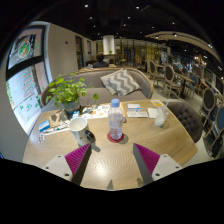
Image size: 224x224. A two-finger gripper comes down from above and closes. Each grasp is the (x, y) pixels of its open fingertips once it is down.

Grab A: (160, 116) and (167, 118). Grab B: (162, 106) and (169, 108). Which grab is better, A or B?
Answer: B

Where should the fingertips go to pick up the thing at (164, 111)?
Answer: [[157, 106], [170, 110]]

